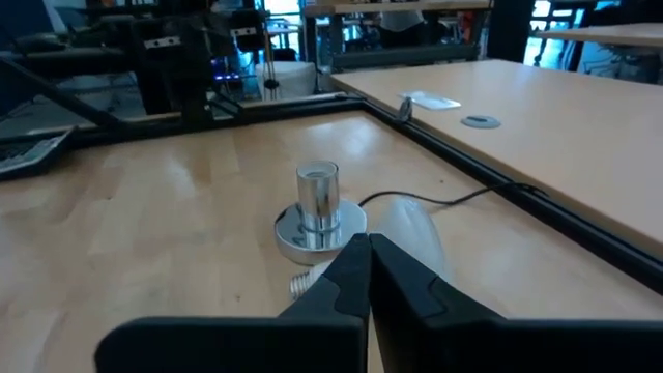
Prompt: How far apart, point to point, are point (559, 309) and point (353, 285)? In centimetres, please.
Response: 26.9 centimetres.

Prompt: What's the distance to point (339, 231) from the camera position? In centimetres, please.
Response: 34.1 centimetres.

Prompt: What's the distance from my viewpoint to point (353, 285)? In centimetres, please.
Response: 7.1 centimetres.

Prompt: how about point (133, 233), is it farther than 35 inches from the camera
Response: No.

